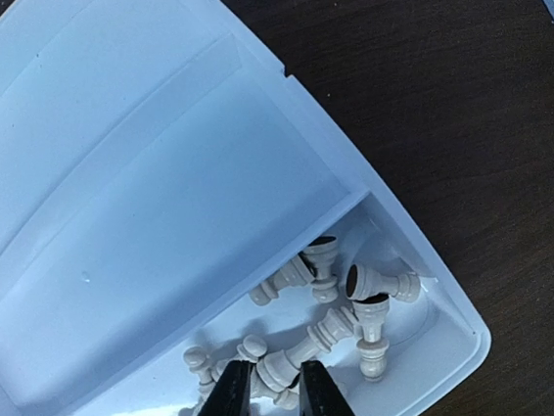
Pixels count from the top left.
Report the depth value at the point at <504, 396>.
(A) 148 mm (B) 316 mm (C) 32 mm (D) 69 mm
(A) 148 mm

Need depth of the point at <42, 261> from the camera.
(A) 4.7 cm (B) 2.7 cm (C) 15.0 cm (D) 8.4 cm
(C) 15.0 cm

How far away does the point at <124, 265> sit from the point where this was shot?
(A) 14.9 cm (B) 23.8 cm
(A) 14.9 cm

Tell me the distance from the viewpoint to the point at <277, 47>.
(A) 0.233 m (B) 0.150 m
(B) 0.150 m

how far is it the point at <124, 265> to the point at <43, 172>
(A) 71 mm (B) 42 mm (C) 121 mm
(A) 71 mm

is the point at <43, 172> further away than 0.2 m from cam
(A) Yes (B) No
(B) No

